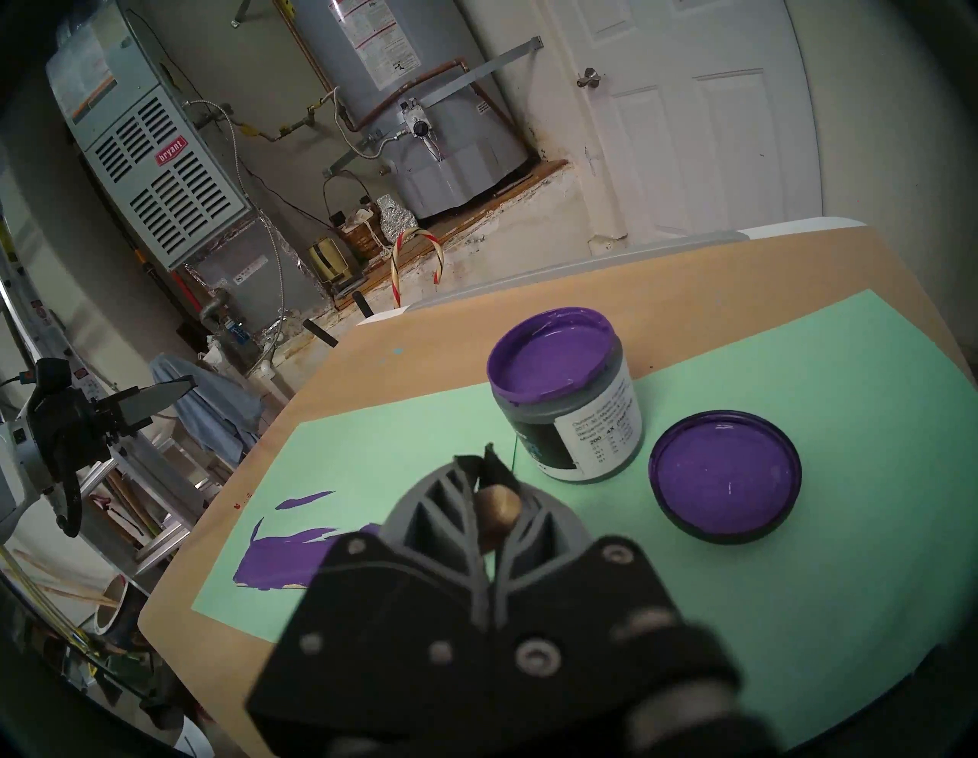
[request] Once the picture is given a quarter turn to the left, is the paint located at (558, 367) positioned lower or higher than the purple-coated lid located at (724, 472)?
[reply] lower
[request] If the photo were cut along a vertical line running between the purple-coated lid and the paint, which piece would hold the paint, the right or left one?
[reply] left
